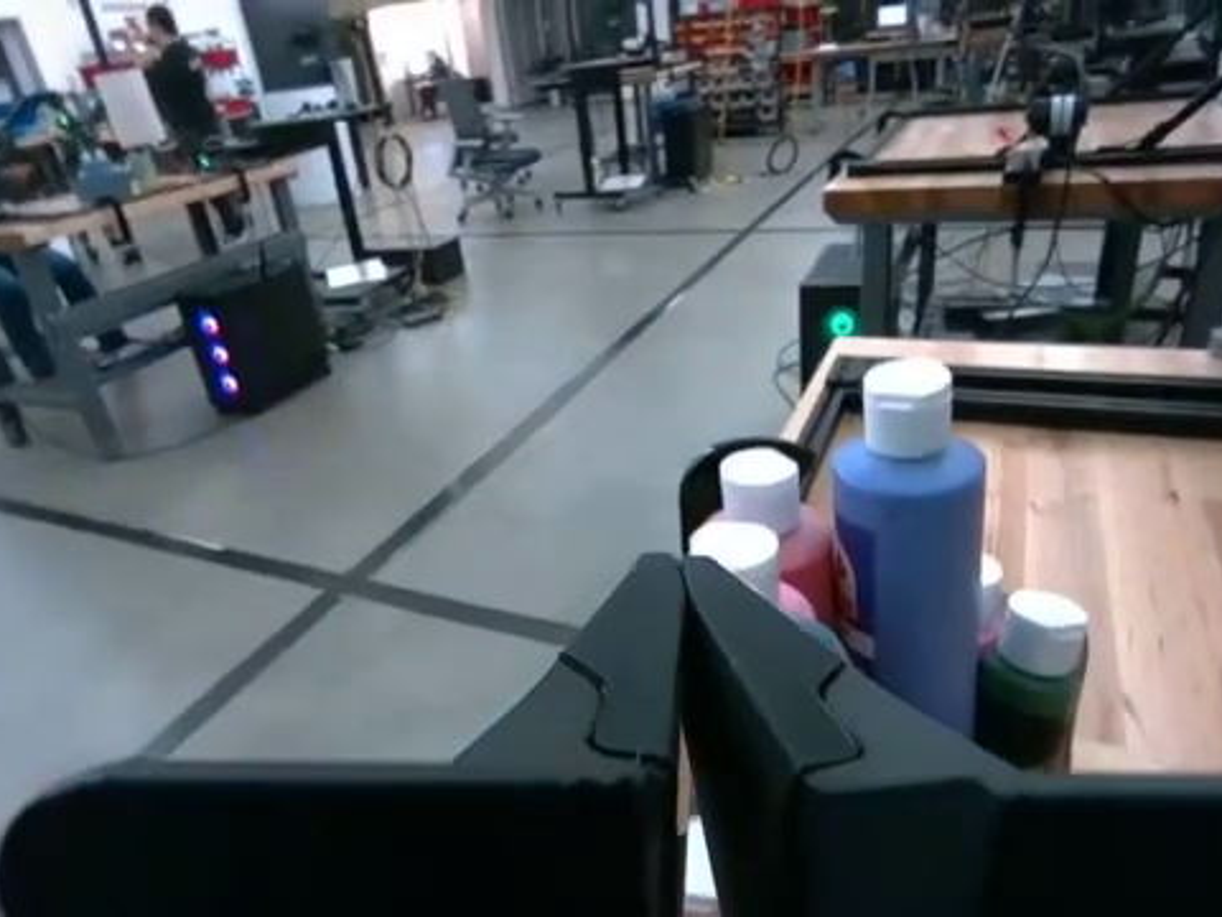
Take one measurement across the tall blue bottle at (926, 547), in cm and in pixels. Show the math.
True span ≈ 4.7 cm
Opposite edges: (836, 547), (981, 547)
Apparent span = 981 - 836 = 145 px
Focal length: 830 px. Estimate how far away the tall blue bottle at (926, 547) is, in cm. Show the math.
Depth = focal length · true span / apparent span = 830 · 4.7 / 145 = 26.9 cm
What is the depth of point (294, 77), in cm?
384.7
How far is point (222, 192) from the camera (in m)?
3.282
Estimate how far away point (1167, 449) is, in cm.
59.3
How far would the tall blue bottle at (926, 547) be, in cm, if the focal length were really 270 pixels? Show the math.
Depth = focal length · true span / apparent span = 270 · 4.7 / 145 = 8.8 cm
